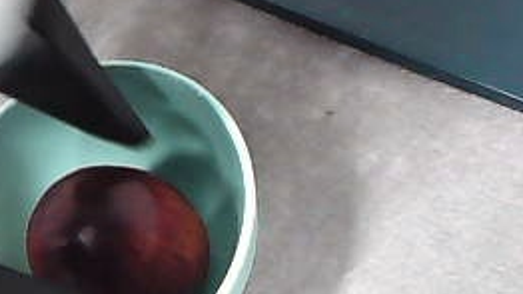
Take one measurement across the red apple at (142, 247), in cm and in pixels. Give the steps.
True size ≈ 6.4 cm
Opposite edges: (43, 199), (206, 279)
Size in pixels = √((206 − 43)² + (279 − 199)²) = 182 px
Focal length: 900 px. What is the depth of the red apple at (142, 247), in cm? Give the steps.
Depth = focal length × true size / size in pixels = 900 × 6.4 / 182 = 31.6 cm
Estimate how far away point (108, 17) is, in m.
0.402
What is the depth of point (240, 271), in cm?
28.1
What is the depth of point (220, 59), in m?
0.373
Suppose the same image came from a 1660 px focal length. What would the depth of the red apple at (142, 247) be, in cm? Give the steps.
Depth = focal length × true size / size in pixels = 1660 × 6.4 / 182 = 58.4 cm
